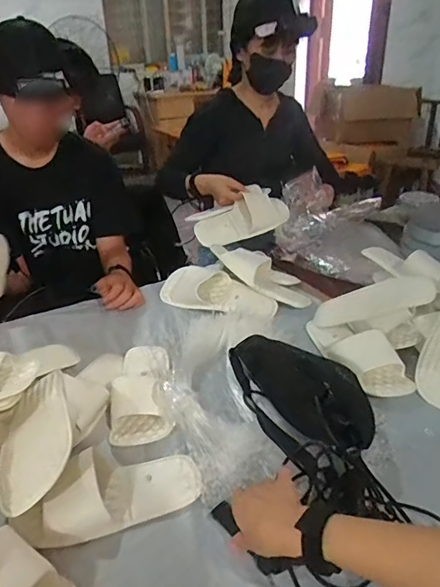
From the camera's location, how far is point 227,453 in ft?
2.049

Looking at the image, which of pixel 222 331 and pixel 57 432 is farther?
pixel 222 331

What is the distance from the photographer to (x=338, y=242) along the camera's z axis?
4.231 feet

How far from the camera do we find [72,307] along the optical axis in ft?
3.511

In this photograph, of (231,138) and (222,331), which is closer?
(222,331)

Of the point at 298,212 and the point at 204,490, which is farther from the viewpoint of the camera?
the point at 298,212

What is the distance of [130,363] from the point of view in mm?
824

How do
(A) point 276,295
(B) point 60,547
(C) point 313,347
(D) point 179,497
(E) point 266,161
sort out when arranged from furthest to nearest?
(E) point 266,161 > (A) point 276,295 > (C) point 313,347 > (D) point 179,497 > (B) point 60,547

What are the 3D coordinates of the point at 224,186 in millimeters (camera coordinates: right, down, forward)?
(13, -289, 1243)

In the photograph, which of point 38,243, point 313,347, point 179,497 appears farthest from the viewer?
point 38,243

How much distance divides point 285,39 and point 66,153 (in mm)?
669

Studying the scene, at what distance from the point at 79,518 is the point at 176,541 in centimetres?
11.9

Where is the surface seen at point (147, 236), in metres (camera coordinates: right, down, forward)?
(-0.238, -0.185, 1.495)

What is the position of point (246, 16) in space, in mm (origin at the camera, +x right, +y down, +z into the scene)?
(75, -768, 1269)

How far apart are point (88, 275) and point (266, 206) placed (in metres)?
0.562

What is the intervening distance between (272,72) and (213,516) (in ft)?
3.872

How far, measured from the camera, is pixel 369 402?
0.733m

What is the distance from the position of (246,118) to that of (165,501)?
1.199 metres

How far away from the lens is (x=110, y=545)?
0.541 meters

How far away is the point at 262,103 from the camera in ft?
4.665

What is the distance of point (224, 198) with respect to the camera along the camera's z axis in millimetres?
1262

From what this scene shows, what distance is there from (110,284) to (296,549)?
730 millimetres

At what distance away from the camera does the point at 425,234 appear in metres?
1.192
